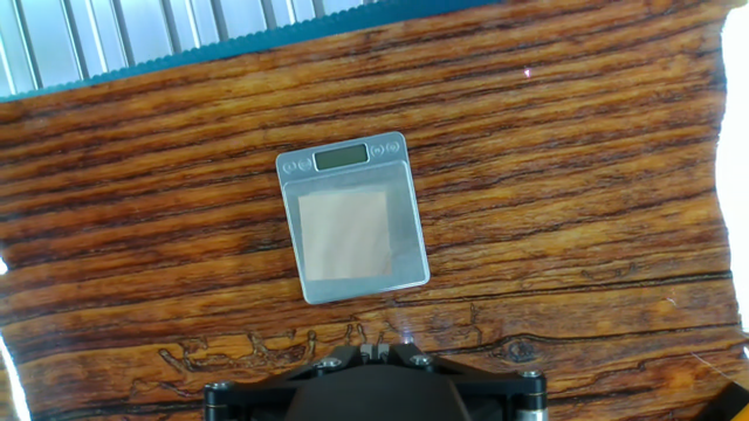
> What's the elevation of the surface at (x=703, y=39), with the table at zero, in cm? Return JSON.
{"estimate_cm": 0.0}
